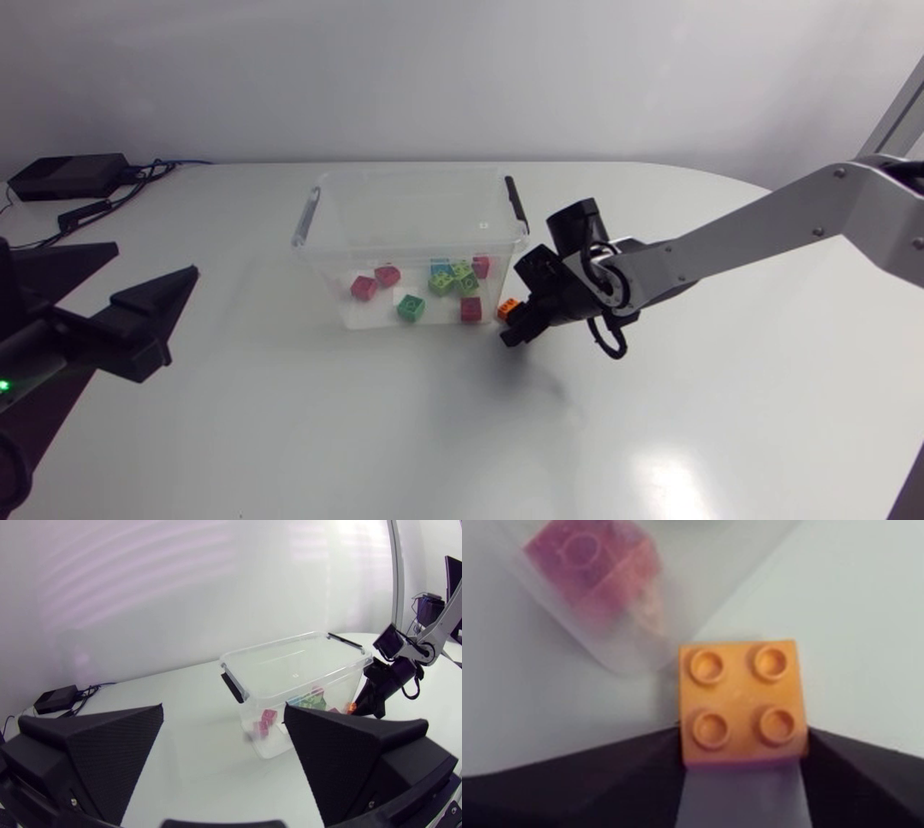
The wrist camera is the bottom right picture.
Question: From this photo, how wide is the orange duplo brick @ (741, 700)?
Options: 1.1 in | 0.5 in | 2.5 in
Answer: 1.1 in

Question: Camera-to-orange duplo brick @ (741, 700) range?
Options: 3.8 in | 7.9 in
Answer: 3.8 in

